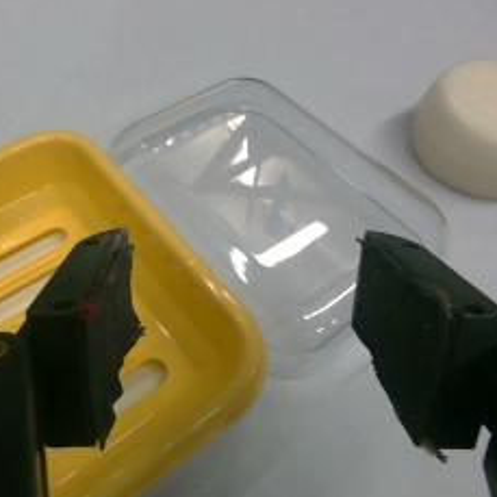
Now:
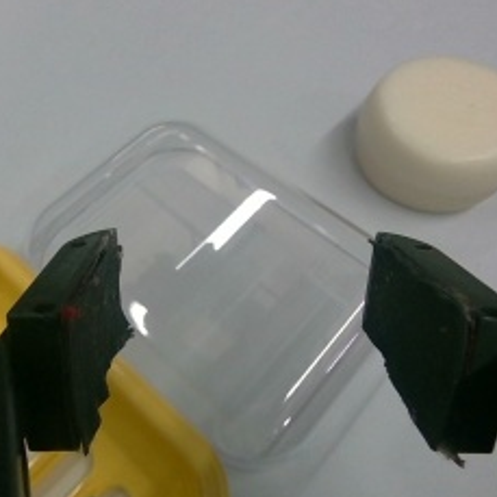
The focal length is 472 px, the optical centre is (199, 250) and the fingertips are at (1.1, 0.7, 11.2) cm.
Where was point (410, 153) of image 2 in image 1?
[467, 131]
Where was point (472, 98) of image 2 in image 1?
out of view
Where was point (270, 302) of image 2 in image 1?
[313, 244]
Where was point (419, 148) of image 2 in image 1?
[476, 128]
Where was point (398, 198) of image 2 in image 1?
[448, 181]
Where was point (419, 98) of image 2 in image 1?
[479, 89]
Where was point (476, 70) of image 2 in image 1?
out of view
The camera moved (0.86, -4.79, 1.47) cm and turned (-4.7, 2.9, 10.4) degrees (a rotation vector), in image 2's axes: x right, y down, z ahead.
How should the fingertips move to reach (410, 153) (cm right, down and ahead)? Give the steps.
In image 1: (467, 131)
Lens distortion: small
Without the rotation = (467, 131) rotated by (4.7, -2.9, -10.4) degrees = (414, 48)
Disparity in y = 48 - 153 = -105 px
Pixels from centre = 48 - 250 = -202 px
Depth = (focal length * move down - pixels from centre * move ahead) / disparity = (472 * (-4.79) - (-202) * 1.47) / (-105) = (-2260.88 - (-296.94)) / (-105) = -1963.94 / (-105) = 18.7 cm
Right of the camera = (x - centre x) * depth / focal length = (410 - 199) * 18.7 / 472 = 8.4 cm
Down from the camera = (y - centre y) * depth / focal length = (153 - 250) * 18.7 / 472 = -3.8 cm
Offset = (right, down, depth) - fingertips = (8.4, -3.8, 18.7) - (1.1, 0.7, 11.2) = (7.3, -4.5, 7.5) cm
Between the fingers? no
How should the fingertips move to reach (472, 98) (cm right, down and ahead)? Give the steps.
In image 1: out of view, so can't triangulate
Depth ~ 19.2 cm
Right of the camera ~ 11.2 cm
Down from the camera ~ -6.3 cm
Offset = (right, down, depth) - fingertips = (11.2, -6.3, 19.2) - (1.1, 0.7, 11.2) = (10.1, -7.0, 8.0) cm
Between the fingers? no
